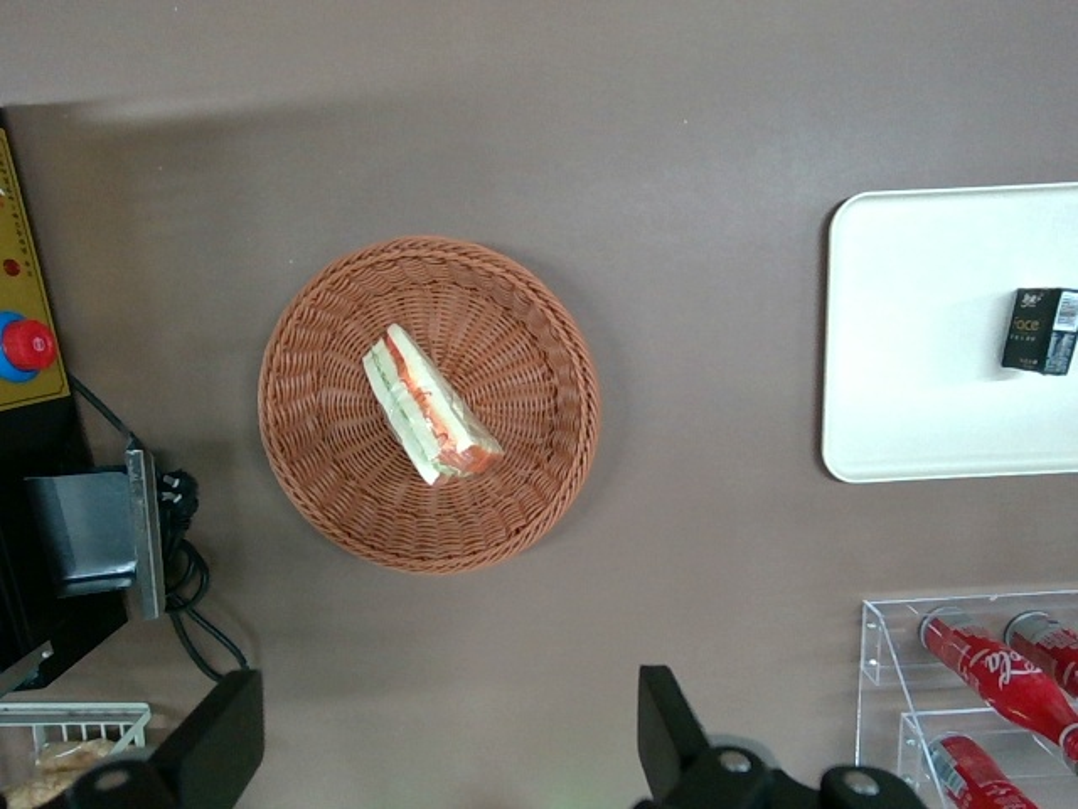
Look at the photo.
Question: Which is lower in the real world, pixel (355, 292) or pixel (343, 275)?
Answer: pixel (355, 292)

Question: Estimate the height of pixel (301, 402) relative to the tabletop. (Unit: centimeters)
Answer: 2.8

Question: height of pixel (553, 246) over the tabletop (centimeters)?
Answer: 0.0

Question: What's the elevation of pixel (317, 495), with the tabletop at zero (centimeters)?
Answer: 4.5

